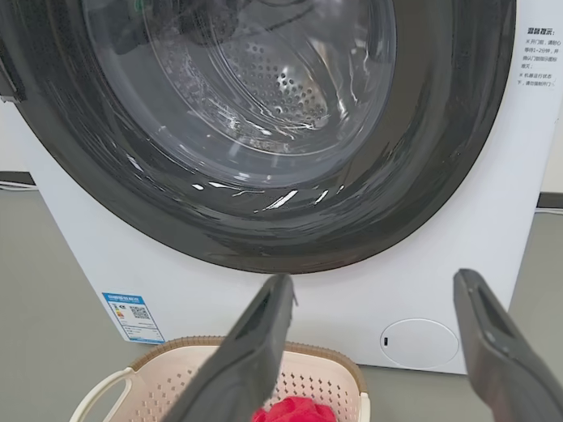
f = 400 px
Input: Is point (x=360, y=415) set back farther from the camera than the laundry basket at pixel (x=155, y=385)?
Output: no
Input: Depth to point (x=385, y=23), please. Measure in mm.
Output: Approximately 321 millimeters.
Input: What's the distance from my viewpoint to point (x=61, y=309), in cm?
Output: It's about 85.6 centimeters away.
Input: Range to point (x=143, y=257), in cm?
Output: Maybe 57.1 centimeters.
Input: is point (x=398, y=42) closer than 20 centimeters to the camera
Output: no
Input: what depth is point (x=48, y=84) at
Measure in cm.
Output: Close to 43.3 centimeters.
